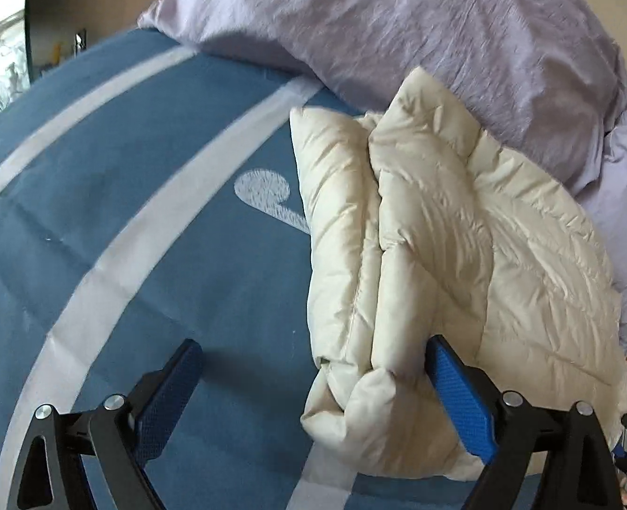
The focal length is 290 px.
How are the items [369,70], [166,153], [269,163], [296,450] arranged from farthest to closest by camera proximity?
[369,70], [269,163], [166,153], [296,450]

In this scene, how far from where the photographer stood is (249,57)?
224 mm

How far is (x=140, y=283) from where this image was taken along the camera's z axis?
0.382ft

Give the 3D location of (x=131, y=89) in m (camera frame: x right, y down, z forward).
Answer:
(-0.145, -0.132, 0.169)

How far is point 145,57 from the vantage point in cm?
19.4

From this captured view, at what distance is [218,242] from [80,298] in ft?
0.252

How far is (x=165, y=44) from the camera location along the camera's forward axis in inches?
8.41

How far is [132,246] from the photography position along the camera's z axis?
0.122m

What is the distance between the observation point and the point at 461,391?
0.249ft

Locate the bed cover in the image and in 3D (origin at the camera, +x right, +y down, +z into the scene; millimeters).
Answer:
[137, 246], at (-86, -4, 123)

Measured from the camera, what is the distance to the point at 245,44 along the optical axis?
0.206 meters

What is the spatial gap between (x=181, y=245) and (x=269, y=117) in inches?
4.98

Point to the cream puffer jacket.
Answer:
(456, 256)

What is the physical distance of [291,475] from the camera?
0.101 meters

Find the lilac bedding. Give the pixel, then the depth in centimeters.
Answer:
[433, 30], 17.8 centimeters

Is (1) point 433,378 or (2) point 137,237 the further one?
(2) point 137,237

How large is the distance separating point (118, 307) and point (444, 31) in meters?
0.304

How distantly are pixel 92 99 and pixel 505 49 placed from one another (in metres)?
0.355

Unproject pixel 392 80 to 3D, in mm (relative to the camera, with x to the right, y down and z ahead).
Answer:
(70, -156, 218)

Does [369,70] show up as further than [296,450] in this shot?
Yes
